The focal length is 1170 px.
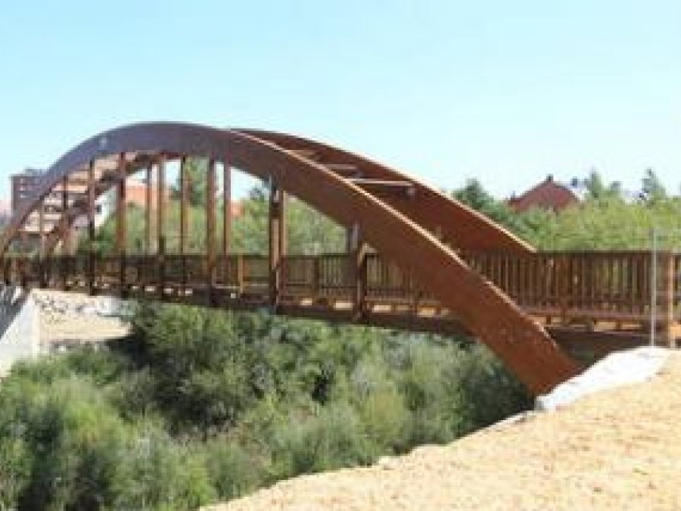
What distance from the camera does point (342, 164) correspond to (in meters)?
24.0

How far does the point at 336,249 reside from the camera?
45.5 m

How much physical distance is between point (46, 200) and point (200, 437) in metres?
14.3

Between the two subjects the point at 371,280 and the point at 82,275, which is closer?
the point at 371,280

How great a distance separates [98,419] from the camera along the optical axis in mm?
32895

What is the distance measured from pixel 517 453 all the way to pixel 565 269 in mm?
6393

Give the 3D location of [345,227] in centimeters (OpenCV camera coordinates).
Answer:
(8, -46, 1925)

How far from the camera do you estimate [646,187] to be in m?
69.8

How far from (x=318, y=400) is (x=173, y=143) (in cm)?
1387

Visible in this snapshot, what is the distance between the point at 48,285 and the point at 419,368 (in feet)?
40.2

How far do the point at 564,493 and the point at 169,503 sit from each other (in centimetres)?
2114

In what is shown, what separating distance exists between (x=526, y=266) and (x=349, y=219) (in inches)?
167

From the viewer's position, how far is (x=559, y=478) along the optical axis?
7.87 metres

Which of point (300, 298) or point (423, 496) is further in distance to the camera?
point (300, 298)

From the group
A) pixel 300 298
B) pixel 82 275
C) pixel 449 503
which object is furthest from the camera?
pixel 82 275

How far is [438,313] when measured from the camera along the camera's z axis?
18.2m

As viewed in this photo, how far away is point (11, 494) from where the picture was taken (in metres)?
27.6

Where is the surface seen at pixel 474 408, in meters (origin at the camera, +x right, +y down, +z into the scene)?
(2.95, 3.36, 25.88)

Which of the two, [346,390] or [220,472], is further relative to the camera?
[346,390]

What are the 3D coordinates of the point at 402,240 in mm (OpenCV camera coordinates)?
(932, -226, 17564)

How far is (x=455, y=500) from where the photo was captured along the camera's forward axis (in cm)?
749

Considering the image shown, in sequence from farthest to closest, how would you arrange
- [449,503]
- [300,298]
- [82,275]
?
[82,275] → [300,298] → [449,503]

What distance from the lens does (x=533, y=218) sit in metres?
50.0
